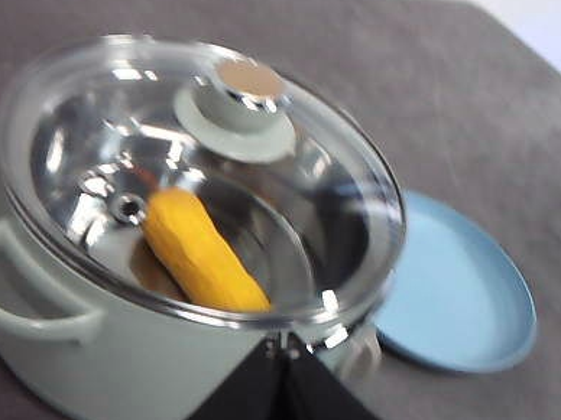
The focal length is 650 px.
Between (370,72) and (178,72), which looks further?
(370,72)

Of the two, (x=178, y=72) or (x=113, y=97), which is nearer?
(x=113, y=97)

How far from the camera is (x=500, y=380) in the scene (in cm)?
53.0

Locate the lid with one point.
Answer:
(198, 163)

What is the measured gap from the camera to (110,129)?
41.3 cm

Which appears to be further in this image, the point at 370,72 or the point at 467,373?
the point at 370,72

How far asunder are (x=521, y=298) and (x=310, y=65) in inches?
14.99

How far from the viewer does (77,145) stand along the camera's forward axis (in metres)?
0.394

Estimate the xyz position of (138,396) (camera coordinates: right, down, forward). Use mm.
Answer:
(-73, 96, 335)

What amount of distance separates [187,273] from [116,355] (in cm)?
8.8

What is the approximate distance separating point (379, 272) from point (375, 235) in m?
0.045

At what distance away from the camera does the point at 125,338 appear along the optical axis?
0.309m

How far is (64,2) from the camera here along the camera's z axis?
0.714 meters

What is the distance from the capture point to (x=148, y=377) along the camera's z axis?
32.4 cm

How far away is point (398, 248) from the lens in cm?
38.4

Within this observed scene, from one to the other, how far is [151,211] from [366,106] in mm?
421

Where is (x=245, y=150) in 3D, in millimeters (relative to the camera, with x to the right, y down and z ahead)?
(-19, -32, 353)

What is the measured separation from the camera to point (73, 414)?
364mm
